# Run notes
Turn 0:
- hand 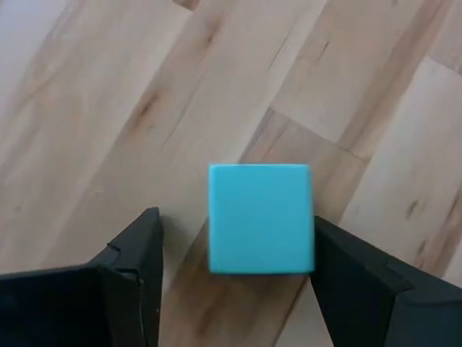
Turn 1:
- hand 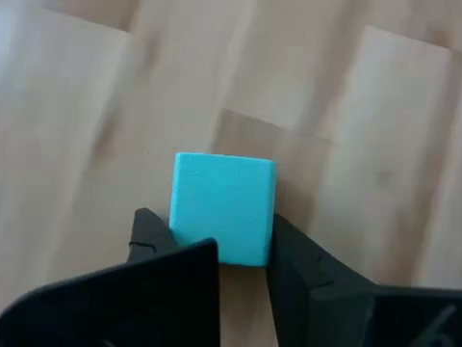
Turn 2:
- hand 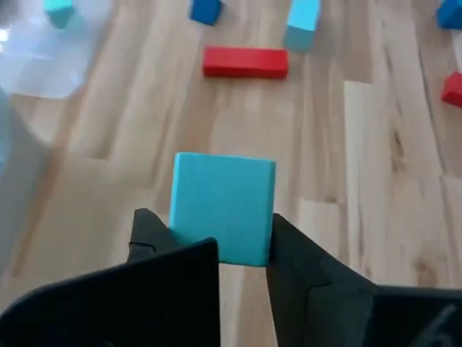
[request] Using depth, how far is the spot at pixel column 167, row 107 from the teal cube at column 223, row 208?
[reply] Just about 24.5cm.
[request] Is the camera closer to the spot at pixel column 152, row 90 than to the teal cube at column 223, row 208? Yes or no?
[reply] No.
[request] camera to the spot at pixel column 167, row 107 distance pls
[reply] 31.4cm or so.
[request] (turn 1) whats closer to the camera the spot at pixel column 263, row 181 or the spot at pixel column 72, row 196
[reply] That would be the spot at pixel column 263, row 181.
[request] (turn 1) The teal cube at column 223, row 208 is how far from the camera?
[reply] Maybe 9.0cm.
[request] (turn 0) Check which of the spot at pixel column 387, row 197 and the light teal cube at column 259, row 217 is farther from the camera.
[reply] I'd go with the spot at pixel column 387, row 197.
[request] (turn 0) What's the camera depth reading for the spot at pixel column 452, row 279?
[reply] It's roughly 11.4cm from the lens.
